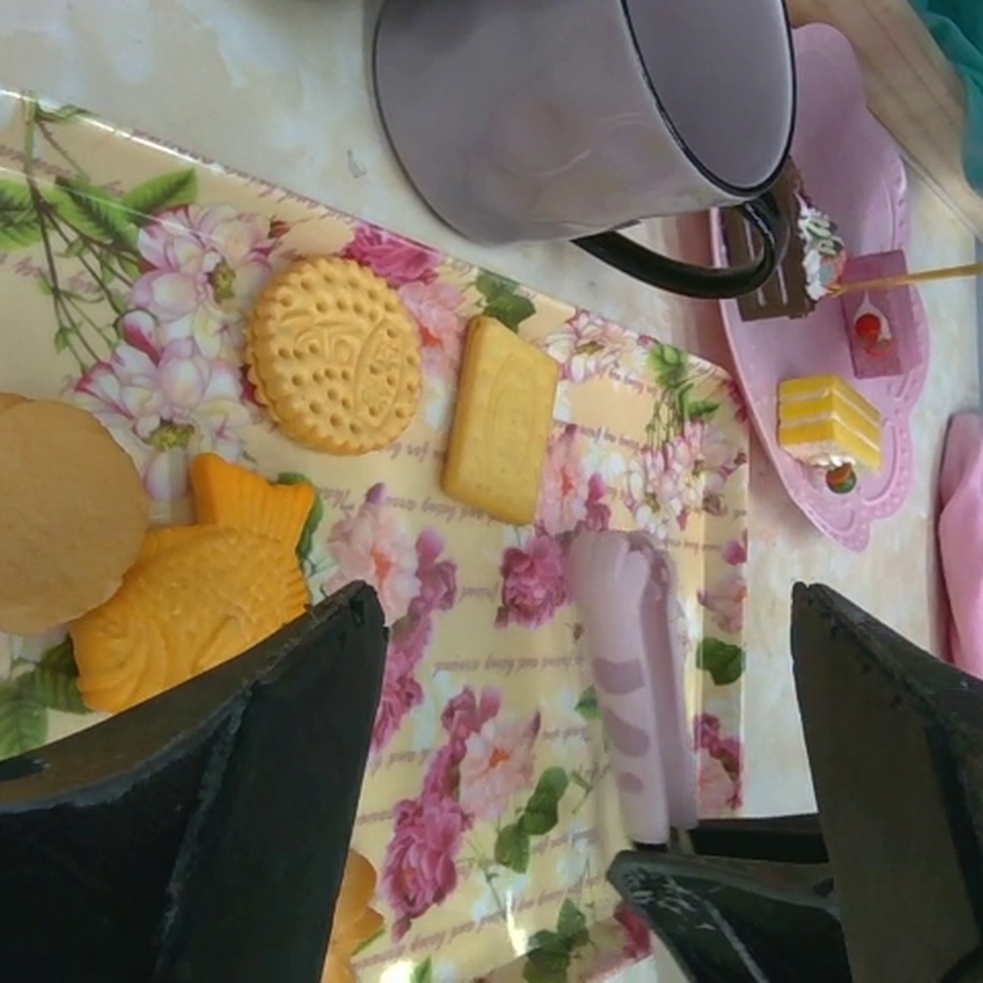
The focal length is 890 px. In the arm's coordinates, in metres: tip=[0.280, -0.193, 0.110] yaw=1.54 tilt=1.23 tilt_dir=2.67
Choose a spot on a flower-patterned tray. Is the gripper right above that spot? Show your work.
Flower-patterned tray: pixel (68, 254)
Going straight down, the gripper lands at: (274, 611)
Offset right in the image ≈ -0.054 m
Offset up in the image ≈ 0.070 m
Image right, in the arm's axes = (cos(yaw), sin(yaw)) = (cos(1.54), sin(1.54)) = (0.031, 1.000)
Image up, in the arm's axes = (-sin(yaw), cos(yaw)) = (-1.000, 0.031)
Move = offset right · image right + offset up · image up = -0.054 · (0.031, 1.000) + 0.070 · (-1.000, 0.031) = (-0.072, -0.052) m
Goal = tip + move = (0.280, -0.193) + (-0.072, -0.052) = (0.208, -0.245) m
Length of the move = √((-0.072)² + (-0.052)²) = 0.089 m
Lined up (within 0.02 m)? 0.089 ≥ 0.02, so no
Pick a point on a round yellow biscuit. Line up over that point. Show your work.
Round yellow biscuit: pixel (332, 343)
Going straight down, the gripper lands at: (274, 611)
Offset right in the image ≈ 0.002 m
Offset up in the image ≈ 0.064 m
Image right, in the arm's axes = (cos(yaw), sin(yaw)) = (cos(1.54), sin(1.54)) = (0.031, 1.000)
Image up, in the arm's axes = (-sin(yaw), cos(yaw)) = (-1.000, 0.031)
Move = offset right · image right + offset up · image up = 0.002 · (0.031, 1.000) + 0.064 · (-1.000, 0.031) = (-0.064, 0.004) m
Goal = tip + move = (0.280, -0.193) + (-0.064, 0.004) = (0.216, -0.189) m
Length of the move = √((-0.064)² + 0.004²) = 0.064 m
Lined up before moving (within 0.02 m)? 0.064 ≥ 0.02, so no
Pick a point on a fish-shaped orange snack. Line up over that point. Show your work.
Fish-shaped orange snack: pixel (211, 588)
Going straight down, the gripper lands at: (274, 611)
Offset right in the image ≈ -0.026 m
Offset up in the image ≈ 0.004 m
Image right, in the arm's axes = (cos(yaw), sin(yaw)) = (cos(1.54), sin(1.54)) = (0.031, 1.000)
Image up, in the arm's axes = (-sin(yaw), cos(yaw)) = (-1.000, 0.031)
Move = offset right · image right + offset up · image up = -0.026 · (0.031, 1.000) + 0.004 · (-1.000, 0.031) = (-0.005, -0.026) m
Goal = tip + move = (0.280, -0.193) + (-0.005, -0.026) = (0.275, -0.219) m
Length of the move = √((-0.005)² + (-0.026)²) = 0.026 m
Lined up before moving (within 0.02 m)? 0.026 ≥ 0.02, so no
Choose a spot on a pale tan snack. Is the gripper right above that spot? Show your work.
Pale tan snack: pixel (13, 486)
Going straight down, the gripper lands at: (274, 611)
Offset right in the image ≈ -0.064 m
Offset up in the image ≈ 0.020 m
Image right, in the arm's axes = (cos(yaw), sin(yaw)) = (cos(1.54), sin(1.54)) = (0.031, 1.000)
Image up, in the arm's axes = (-sin(yaw), cos(yaw)) = (-1.000, 0.031)
Move = offset right · image right + offset up · image up = -0.064 · (0.031, 1.000) + 0.020 · (-1.000, 0.031) = (-0.022, -0.063) m
Goal = tip + move = (0.280, -0.193) + (-0.022, -0.063) = (0.258, -0.256) m
Length of the move = √((-0.022)² + (-0.063)²) = 0.067 m
Lined up (within 0.02 m)? 0.067 ≥ 0.02, so no
